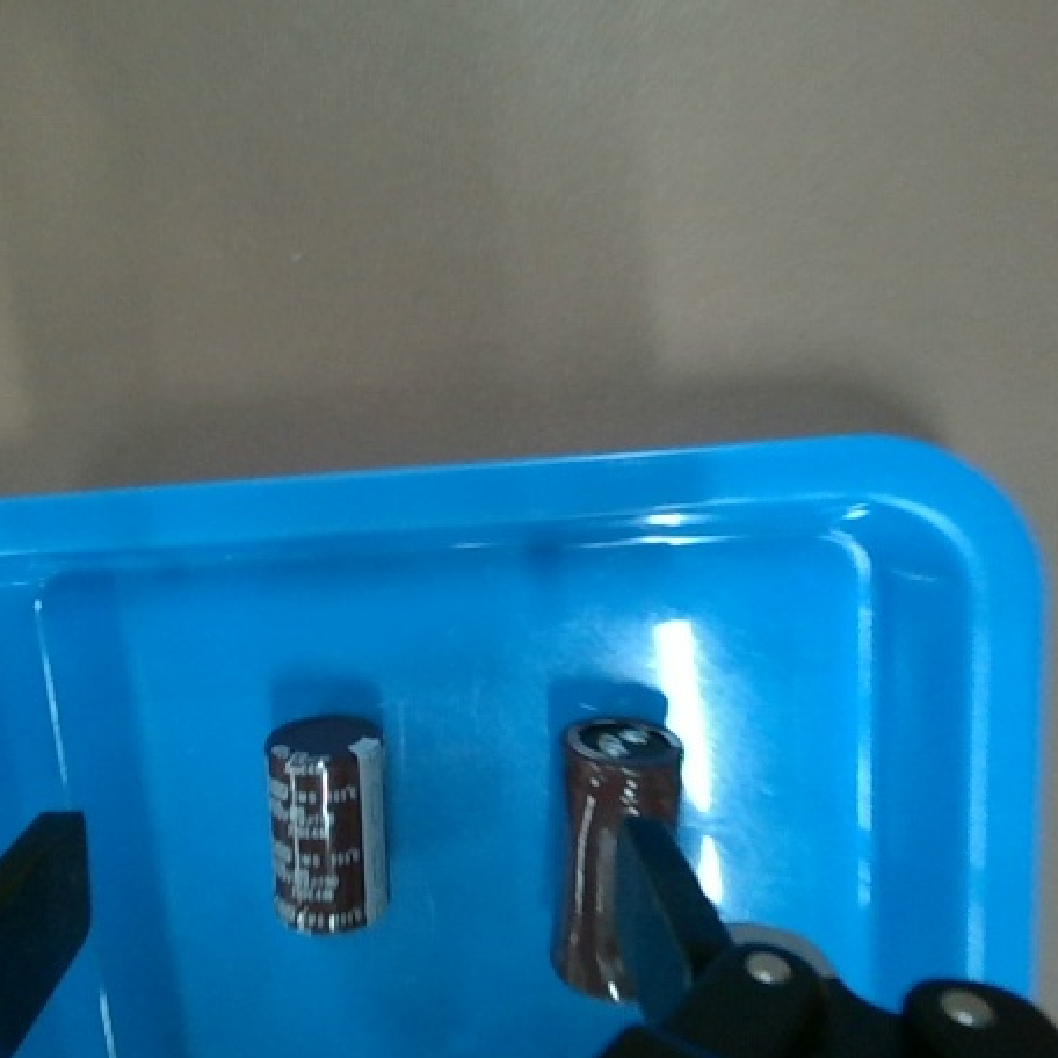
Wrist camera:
The breadth of the dark brown capacitor @ (x=325, y=799) is about 2.7 cm.
At full length, the dark brown capacitor @ (x=325, y=799) measures close to 5.2 cm.
